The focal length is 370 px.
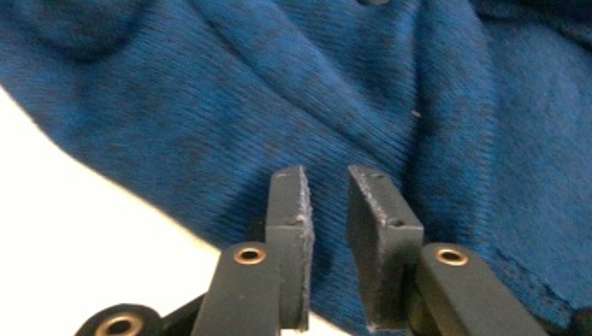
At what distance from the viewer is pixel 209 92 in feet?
0.35

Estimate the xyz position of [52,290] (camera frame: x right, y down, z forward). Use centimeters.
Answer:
(-7.1, 3.5, 10.6)

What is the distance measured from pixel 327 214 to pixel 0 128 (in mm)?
105

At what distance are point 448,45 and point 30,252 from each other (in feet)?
0.50

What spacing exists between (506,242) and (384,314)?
0.07m

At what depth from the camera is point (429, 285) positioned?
0.06 m

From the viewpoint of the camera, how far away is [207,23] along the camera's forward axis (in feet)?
0.38

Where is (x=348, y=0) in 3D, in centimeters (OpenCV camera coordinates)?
(2.0, -6.4, 14.3)

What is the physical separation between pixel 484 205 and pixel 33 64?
5.26 inches

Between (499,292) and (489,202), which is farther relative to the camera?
(489,202)

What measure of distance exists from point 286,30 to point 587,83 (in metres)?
0.14

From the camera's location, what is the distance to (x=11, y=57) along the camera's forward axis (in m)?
0.10

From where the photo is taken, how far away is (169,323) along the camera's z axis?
6.0 centimetres

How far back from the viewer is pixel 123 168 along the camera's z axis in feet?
0.32

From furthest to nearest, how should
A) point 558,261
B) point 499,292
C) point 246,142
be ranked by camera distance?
point 558,261 → point 246,142 → point 499,292

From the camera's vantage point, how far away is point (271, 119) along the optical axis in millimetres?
109

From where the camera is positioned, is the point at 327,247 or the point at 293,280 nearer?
the point at 293,280

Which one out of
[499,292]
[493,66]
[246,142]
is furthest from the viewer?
[493,66]

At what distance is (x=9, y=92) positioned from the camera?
0.340 feet

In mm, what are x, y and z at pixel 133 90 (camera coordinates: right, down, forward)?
(-46, -22, 105)

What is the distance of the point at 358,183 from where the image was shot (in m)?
0.09

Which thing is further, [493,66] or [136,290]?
[493,66]

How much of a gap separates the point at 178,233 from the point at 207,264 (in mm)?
13
